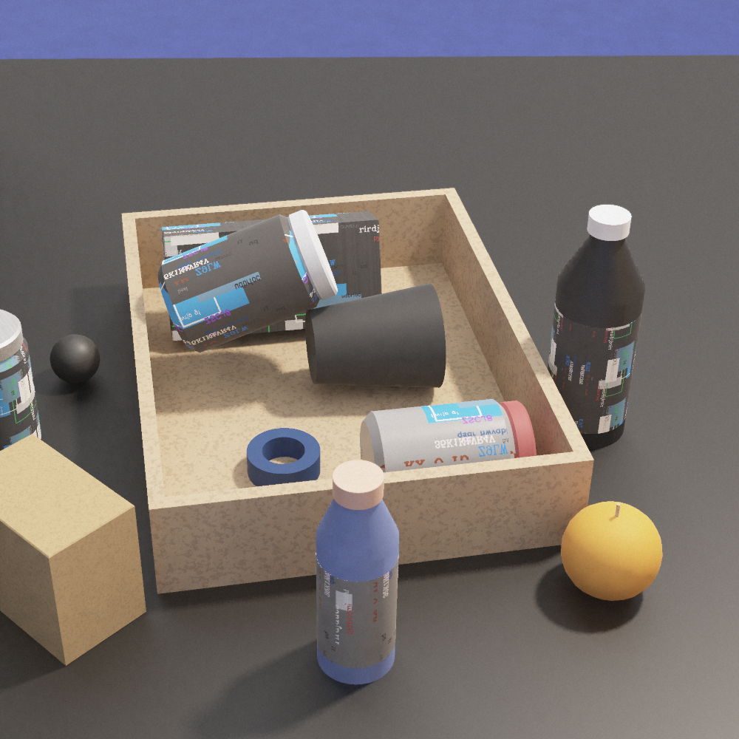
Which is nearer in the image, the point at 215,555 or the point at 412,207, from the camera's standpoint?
the point at 215,555

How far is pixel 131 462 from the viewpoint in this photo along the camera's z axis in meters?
1.046

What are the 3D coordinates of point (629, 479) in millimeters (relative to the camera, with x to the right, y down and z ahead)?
(195, 83, 1038)

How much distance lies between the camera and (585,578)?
0.907 meters

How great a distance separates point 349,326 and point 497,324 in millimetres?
125

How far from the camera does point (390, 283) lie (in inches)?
49.53

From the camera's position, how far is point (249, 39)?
3423mm

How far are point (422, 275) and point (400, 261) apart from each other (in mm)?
25

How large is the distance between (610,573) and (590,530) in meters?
0.030

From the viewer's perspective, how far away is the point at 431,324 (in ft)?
3.516

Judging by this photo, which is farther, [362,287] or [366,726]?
[362,287]

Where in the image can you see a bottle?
(357,577)

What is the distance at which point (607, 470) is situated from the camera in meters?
1.047

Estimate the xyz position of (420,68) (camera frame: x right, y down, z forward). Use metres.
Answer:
(0.062, -0.365, 1.671)

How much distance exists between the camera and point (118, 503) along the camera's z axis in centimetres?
86.5

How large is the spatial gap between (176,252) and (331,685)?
0.418 meters

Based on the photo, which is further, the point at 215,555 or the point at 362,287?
the point at 362,287

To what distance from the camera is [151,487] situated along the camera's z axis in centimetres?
90.7
